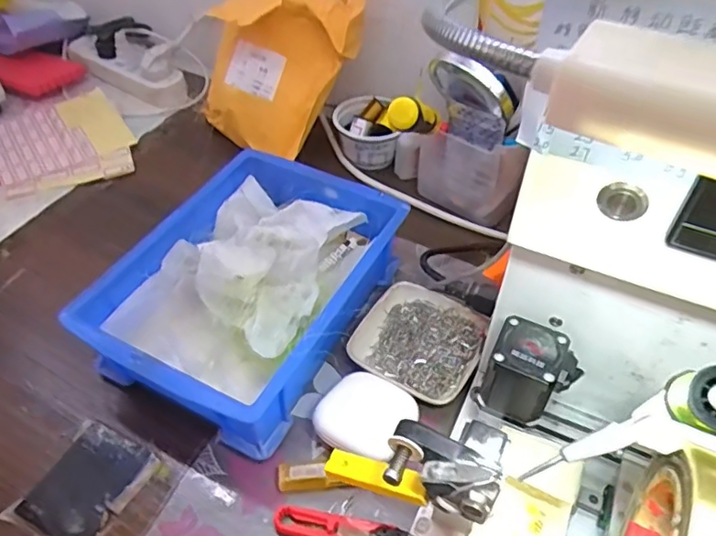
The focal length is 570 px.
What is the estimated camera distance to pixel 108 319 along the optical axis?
46.4 cm

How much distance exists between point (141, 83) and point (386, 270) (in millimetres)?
422

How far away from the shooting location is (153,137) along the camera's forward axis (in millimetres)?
686

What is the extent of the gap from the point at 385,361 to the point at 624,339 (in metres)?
0.187

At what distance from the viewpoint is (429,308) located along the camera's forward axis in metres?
0.496

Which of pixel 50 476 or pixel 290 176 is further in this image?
pixel 290 176

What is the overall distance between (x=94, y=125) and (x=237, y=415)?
20.74 inches

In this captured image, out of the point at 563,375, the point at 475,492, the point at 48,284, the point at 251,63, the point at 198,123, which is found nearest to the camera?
the point at 475,492

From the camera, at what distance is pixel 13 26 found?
0.739 m

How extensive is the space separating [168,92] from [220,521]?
0.547 meters

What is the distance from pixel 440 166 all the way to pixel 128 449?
37.6 cm

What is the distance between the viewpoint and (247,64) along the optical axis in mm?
631

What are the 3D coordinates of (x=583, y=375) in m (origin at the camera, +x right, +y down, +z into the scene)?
(0.155, 0.074, 0.395)

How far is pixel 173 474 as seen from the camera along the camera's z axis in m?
0.419

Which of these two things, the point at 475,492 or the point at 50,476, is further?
the point at 50,476

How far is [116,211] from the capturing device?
615 millimetres

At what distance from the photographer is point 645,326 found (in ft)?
1.132

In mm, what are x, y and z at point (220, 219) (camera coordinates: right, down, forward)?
(-127, -44, 532)

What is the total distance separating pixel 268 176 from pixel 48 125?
327 millimetres

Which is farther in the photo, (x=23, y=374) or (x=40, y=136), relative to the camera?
(x=40, y=136)

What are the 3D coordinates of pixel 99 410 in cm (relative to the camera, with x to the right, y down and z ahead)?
(-20.4, 11.2, 45.4)

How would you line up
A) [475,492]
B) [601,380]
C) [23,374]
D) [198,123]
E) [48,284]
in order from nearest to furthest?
1. [475,492]
2. [601,380]
3. [23,374]
4. [48,284]
5. [198,123]

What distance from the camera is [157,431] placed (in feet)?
1.607
